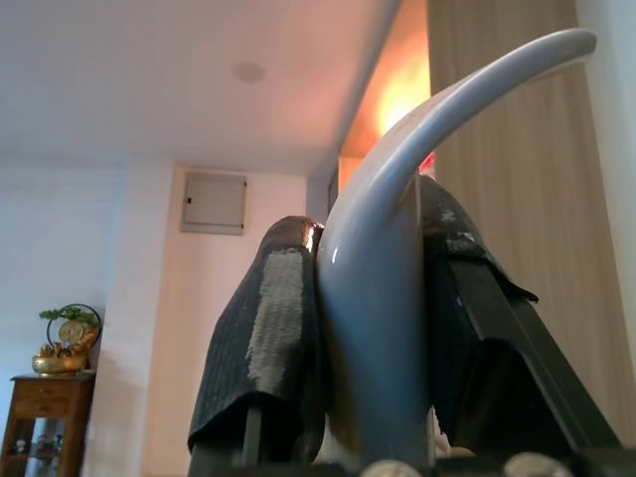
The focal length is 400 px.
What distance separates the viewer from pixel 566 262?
896 mm

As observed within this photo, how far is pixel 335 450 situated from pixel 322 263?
3.2 cm

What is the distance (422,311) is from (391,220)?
0.056 ft

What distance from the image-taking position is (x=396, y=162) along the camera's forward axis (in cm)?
6.3

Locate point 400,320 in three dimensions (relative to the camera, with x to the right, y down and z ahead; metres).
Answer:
(0.014, 0.014, 0.066)

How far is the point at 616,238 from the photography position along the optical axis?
0.92 m

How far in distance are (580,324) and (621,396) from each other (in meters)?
0.16

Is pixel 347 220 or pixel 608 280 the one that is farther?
pixel 608 280

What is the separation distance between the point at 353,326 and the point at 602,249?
1061 millimetres

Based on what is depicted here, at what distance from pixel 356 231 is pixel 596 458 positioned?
6.1 cm

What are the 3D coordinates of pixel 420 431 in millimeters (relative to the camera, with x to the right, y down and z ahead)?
(18, 34, 69)

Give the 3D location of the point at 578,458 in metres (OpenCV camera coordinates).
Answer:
(0.048, 0.042, 0.075)

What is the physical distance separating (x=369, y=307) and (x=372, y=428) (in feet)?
0.07

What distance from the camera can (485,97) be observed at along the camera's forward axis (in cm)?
6.1

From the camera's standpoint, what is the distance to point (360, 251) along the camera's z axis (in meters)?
0.06

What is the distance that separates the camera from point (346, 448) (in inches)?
2.79

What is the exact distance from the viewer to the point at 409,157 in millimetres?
63

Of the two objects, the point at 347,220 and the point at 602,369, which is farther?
the point at 602,369

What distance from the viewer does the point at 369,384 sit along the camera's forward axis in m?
0.07

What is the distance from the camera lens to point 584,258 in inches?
35.50
